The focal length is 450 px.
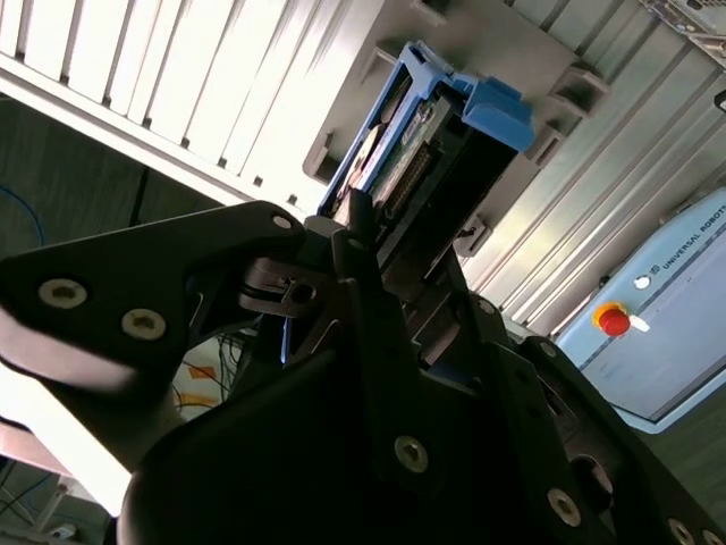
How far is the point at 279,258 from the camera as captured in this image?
105 mm

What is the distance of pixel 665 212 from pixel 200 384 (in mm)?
1492

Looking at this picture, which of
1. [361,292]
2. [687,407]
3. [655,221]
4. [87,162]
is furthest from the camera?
[87,162]

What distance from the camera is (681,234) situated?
443mm

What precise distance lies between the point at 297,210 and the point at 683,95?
38.6 centimetres

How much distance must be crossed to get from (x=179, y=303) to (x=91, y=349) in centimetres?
1.6

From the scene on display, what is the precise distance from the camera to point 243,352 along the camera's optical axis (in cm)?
137.1

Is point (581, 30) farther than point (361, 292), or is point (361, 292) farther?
point (581, 30)

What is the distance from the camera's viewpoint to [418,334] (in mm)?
135

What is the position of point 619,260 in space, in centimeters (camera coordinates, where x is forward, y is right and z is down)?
(50.2, 29.0, -1.1)

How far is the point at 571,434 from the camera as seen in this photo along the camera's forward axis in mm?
105

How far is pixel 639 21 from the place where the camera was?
0.382 meters

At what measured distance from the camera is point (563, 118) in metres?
0.417

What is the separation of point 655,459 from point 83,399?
11.1 cm

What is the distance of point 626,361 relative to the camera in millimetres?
531

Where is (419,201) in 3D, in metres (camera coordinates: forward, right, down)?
(0.127, 0.016, -0.019)

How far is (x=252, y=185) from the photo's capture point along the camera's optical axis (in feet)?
1.540

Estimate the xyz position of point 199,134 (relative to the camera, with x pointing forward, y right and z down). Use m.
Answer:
(0.443, -0.161, -0.134)

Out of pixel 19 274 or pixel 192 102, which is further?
pixel 192 102

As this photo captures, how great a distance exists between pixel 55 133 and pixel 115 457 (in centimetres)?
153.4

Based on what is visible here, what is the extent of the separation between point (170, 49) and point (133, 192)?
108.7cm

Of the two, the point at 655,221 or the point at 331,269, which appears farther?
the point at 655,221

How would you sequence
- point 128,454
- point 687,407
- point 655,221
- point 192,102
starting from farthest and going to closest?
1. point 687,407
2. point 655,221
3. point 192,102
4. point 128,454
